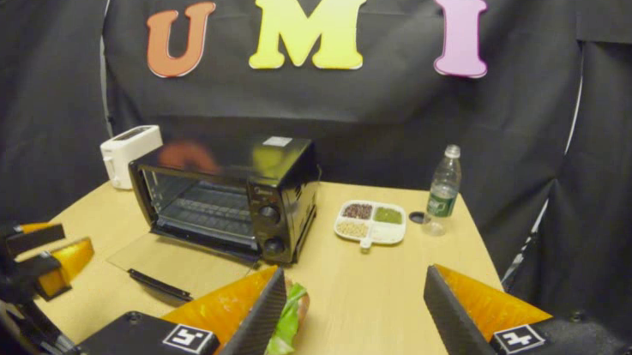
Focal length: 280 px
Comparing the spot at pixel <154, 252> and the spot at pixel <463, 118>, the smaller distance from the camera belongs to the spot at pixel <154, 252>.
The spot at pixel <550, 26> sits 46.0 centimetres from the camera.
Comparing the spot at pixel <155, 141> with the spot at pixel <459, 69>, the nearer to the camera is the spot at pixel <459, 69>.
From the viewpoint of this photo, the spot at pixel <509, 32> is 51.6 centimetres away.
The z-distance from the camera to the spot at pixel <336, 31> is 64.5 centimetres.
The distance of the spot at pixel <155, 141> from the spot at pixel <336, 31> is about 65.4 centimetres.
